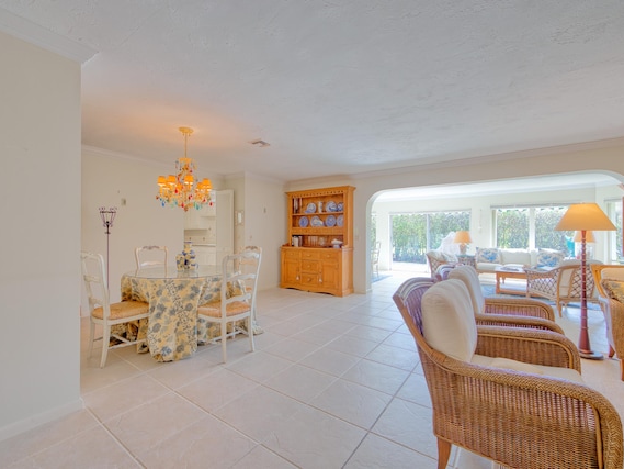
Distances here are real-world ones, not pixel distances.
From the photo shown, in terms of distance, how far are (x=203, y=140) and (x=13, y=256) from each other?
7.99 ft

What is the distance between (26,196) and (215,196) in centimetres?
444

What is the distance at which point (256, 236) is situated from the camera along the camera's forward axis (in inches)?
230

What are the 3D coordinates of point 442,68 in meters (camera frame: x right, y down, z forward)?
(0.93, -1.18, 2.08)

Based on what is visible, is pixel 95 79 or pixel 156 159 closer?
pixel 95 79

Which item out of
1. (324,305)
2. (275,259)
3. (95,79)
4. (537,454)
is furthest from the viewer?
(275,259)

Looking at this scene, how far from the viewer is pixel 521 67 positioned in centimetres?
207

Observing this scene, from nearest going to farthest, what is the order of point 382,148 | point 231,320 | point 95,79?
point 95,79 → point 231,320 → point 382,148

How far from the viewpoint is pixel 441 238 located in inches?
339

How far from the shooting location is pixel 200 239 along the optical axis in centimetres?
706

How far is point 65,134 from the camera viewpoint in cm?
178

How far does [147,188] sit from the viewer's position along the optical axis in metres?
4.61

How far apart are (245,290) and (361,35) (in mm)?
2570

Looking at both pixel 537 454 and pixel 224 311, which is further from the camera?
pixel 224 311

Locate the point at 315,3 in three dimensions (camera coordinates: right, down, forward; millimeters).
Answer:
(15, -1175, 1466)

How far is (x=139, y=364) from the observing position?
8.49 ft

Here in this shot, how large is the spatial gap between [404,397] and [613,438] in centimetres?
124

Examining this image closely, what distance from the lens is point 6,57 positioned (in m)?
1.57

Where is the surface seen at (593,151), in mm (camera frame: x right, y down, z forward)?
(3552, -1052, 3720)

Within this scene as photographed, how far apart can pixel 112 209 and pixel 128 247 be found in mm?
617

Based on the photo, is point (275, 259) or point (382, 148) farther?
point (275, 259)

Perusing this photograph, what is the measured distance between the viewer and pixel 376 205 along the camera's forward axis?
378 inches

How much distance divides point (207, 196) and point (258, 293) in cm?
266
